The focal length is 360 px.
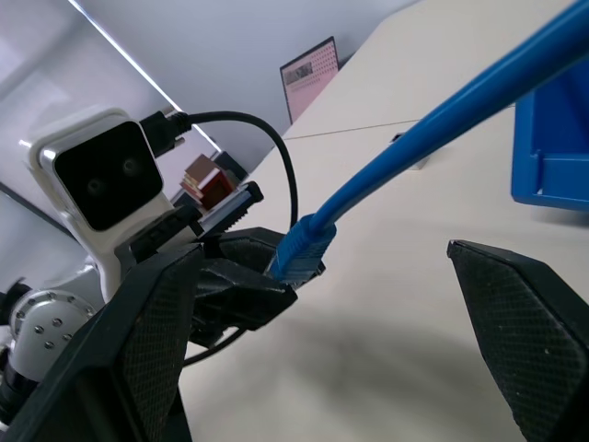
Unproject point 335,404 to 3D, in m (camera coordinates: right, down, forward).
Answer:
(0.029, 0.119, 0.233)

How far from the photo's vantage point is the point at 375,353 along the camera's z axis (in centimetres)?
23.3

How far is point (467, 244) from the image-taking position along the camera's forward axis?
94 millimetres

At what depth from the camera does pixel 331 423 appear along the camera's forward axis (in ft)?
0.744

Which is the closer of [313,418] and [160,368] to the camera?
[160,368]

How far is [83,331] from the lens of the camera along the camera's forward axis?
2.47 inches

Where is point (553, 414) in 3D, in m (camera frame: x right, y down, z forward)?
(0.045, 0.034, 0.062)

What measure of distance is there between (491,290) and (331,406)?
186 mm

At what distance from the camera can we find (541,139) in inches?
7.46

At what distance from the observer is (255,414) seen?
10.87 inches

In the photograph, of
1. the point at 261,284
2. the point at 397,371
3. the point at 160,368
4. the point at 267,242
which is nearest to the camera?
the point at 160,368

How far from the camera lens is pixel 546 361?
0.209 ft

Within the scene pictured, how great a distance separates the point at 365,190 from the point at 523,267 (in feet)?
0.119

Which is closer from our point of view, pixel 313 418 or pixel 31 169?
pixel 31 169

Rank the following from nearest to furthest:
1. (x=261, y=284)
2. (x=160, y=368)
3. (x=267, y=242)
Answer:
(x=160, y=368), (x=261, y=284), (x=267, y=242)

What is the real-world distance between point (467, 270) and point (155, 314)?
7.5 cm

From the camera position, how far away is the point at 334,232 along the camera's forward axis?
3.80 inches

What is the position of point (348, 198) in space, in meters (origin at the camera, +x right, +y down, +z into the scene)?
(0.012, -0.004, 0.074)

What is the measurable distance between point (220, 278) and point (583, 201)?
0.166 meters

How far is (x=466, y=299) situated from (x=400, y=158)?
0.173 feet

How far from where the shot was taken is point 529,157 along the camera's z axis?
18.7 cm

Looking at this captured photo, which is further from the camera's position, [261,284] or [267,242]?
[267,242]

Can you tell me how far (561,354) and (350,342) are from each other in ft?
0.667
